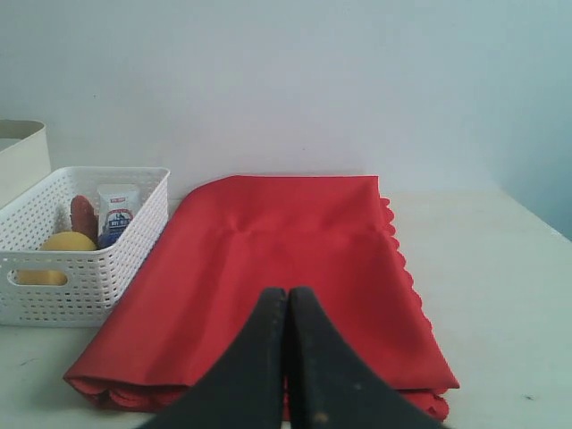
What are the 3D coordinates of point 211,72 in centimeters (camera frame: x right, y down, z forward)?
(-10.1, -17.3, 61.5)

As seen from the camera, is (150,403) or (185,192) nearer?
(150,403)

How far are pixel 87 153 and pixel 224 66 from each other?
247 mm

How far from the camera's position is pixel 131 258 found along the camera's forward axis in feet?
1.488

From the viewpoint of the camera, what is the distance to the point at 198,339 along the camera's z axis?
390mm

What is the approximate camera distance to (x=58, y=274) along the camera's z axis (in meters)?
0.405

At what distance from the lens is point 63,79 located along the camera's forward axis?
2.012 ft

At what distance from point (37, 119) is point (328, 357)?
67.9 centimetres

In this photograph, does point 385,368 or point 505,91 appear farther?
point 505,91

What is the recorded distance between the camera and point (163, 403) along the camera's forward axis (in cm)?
33.3

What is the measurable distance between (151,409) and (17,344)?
0.162 metres

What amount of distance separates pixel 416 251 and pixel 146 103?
16.66 inches

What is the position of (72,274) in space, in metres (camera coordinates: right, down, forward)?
(-0.189, 0.069, 0.397)

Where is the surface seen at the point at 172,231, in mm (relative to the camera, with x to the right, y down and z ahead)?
(-141, 43, 554)

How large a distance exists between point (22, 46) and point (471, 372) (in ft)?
2.134

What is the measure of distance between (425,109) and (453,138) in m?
0.069

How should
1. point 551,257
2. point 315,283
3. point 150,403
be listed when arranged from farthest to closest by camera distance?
point 551,257
point 315,283
point 150,403

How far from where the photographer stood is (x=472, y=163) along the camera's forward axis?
701 mm

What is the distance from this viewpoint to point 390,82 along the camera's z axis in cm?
63.3

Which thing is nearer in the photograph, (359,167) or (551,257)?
(551,257)

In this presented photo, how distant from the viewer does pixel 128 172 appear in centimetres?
57.4

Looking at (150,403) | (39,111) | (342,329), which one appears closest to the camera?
(150,403)

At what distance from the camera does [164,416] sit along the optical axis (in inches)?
2.47
